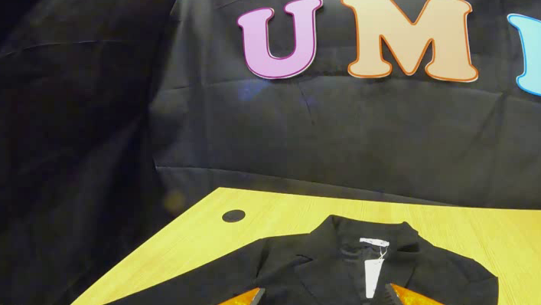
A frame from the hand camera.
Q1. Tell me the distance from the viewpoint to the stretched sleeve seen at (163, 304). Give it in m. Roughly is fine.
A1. 0.27 m.

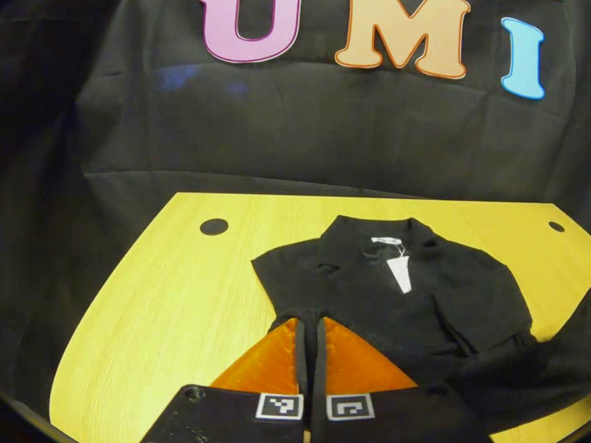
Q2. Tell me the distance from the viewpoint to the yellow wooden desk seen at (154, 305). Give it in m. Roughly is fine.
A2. 0.31 m.

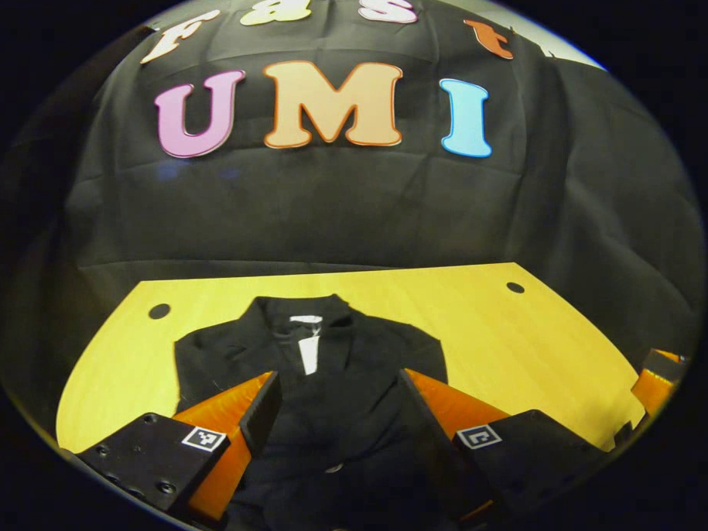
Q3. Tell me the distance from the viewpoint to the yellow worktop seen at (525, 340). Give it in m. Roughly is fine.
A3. 0.35 m.

